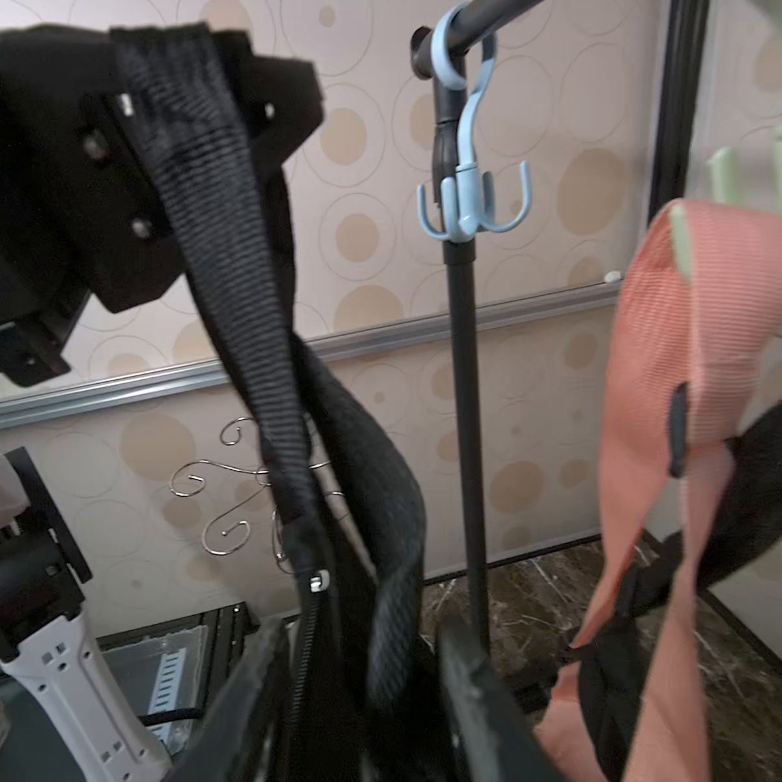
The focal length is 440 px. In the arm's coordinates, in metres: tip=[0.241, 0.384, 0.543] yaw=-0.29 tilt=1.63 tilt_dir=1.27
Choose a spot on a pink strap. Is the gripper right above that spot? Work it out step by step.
Pink strap: pixel (713, 348)
Going straight down, the gripper lands at: (368, 658)
Error right in the picture ≈ 0.111 m
Error up in the picture ≈ 0.059 m
Picture right, in the arm's axes = (cos(yaw), sin(yaw)) = (cos(-0.29), sin(-0.29)) = (0.958, -0.286)
Picture up, in the arm's axes = (-sin(yaw), cos(yaw)) = (0.286, 0.958)
Move = error right × picture right + error up × picture up = 0.111 × (0.958, -0.286) + 0.059 × (0.286, 0.958) = (0.123, 0.025) m
Target = tip + move = (0.241, 0.384) + (0.123, 0.025) = (0.364, 0.409) m
Distance to move = √(0.123² + 0.025²) = 0.126 m
Lined up (within 0.02 m)? 0.126 ≥ 0.02, so no
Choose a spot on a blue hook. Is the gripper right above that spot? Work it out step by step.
Blue hook: pixel (466, 191)
Going straight down, the gripper lands at: (368, 658)
Error right in the picture ≈ 0.082 m
Error up in the picture ≈ 0.265 m
Picture right, in the arm's axes = (cos(yaw), sin(yaw)) = (cos(-0.29), sin(-0.29)) = (0.958, -0.286)
Picture up, in the arm's axes = (-sin(yaw), cos(yaw)) = (0.286, 0.958)
Move = error right × picture right + error up × picture up = 0.082 × (0.958, -0.286) + 0.265 × (0.286, 0.958) = (0.154, 0.230) m
Target = tip + move = (0.241, 0.384) + (0.154, 0.230) = (0.395, 0.614) m
Distance to move = √(0.154² + 0.230²) = 0.277 m
Lined up (within 0.02 m)? 0.277 ≥ 0.02, so no
